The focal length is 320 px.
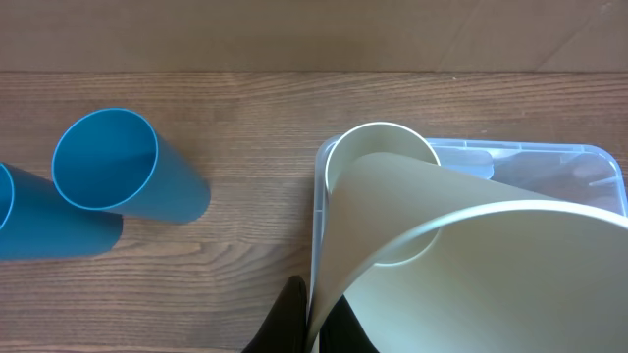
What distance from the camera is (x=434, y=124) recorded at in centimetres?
44.9

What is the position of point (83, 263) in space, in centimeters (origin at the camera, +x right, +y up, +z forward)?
(-30.1, -11.1, 41.0)

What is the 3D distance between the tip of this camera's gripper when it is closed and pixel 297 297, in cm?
1.9

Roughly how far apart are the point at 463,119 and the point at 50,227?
1.649 feet

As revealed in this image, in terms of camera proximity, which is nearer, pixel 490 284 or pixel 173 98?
pixel 490 284

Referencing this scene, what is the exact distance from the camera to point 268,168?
43.9 cm

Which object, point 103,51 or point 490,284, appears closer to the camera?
point 490,284

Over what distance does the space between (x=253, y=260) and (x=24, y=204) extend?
0.233m

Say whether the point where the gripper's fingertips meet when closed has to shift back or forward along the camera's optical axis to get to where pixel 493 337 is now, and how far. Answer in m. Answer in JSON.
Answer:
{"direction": "forward", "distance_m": 0.018}

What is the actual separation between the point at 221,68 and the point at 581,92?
20.69 inches

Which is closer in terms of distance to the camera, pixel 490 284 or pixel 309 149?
pixel 490 284

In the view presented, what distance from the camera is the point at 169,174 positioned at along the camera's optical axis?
0.975 feet

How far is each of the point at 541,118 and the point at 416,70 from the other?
18.7cm

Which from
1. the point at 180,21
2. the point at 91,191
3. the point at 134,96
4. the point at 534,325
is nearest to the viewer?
the point at 534,325

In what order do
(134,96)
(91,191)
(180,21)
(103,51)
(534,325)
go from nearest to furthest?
(534,325) < (91,191) < (180,21) < (103,51) < (134,96)

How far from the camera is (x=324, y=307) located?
0.070 meters

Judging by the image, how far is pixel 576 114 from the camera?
446 millimetres

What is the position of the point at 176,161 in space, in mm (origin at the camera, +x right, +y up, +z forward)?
(-138, 16, 314)

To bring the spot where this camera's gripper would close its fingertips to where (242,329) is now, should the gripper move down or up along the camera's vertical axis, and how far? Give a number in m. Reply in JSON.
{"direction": "down", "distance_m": 0.151}

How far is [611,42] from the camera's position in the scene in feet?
1.312

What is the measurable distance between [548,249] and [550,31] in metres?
0.401

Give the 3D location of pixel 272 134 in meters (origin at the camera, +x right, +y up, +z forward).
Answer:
(-0.061, 0.061, 0.452)

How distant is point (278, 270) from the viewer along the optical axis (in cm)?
40.2

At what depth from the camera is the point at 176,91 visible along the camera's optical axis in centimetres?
47.5

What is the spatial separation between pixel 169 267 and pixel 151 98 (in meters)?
0.249

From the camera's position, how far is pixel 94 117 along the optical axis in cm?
28.0

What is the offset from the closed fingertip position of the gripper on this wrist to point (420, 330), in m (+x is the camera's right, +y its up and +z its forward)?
(0.042, -0.026, 0.028)
